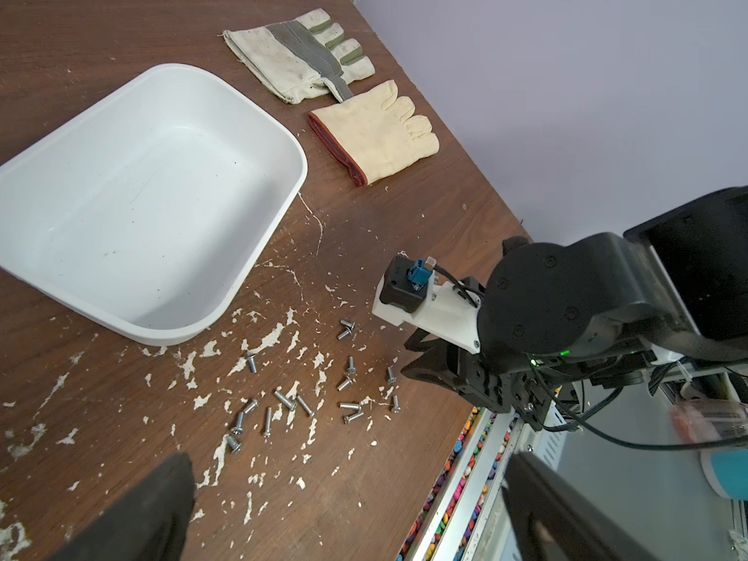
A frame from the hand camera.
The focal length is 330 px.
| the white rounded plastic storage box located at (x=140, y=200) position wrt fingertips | left by 0.192 meters, up by 0.017 meters, forward by 0.241 meters |
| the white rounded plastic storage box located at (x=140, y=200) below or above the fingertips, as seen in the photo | above |
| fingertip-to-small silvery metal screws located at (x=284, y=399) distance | 0.214 meters |
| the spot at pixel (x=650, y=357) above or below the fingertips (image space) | above |
